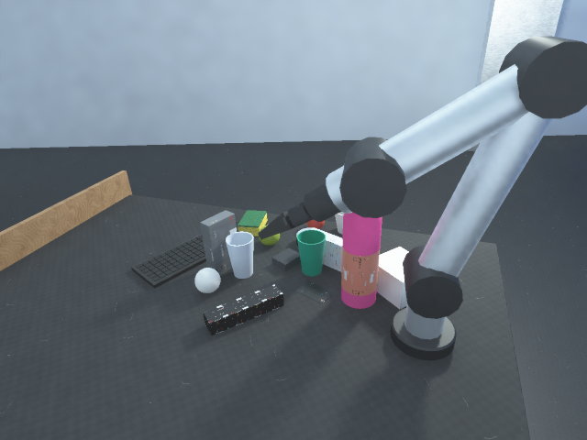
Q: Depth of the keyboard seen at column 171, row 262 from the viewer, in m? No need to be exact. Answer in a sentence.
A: The keyboard seen at column 171, row 262 lies at roughly 1.15 m from the camera.
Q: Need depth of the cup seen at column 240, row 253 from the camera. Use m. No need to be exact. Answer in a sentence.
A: Relative to the camera, the cup seen at column 240, row 253 sits at a depth of 1.04 m.
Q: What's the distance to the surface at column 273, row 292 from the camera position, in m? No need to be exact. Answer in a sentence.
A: The range from the camera to the surface at column 273, row 292 is 0.97 m.
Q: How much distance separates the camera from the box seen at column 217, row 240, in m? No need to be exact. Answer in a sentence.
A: Relative to the camera, the box seen at column 217, row 240 sits at a depth of 1.06 m.
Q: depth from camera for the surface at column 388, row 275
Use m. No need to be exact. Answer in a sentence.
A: The estimated depth of the surface at column 388, row 275 from the camera is 0.96 m.
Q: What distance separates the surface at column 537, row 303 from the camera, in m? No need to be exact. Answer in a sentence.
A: The surface at column 537, row 303 is at a depth of 1.90 m.
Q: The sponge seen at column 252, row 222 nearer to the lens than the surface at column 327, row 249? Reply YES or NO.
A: NO
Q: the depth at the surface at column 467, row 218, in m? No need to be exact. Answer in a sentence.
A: Measured from the camera, the surface at column 467, row 218 is 0.68 m away.
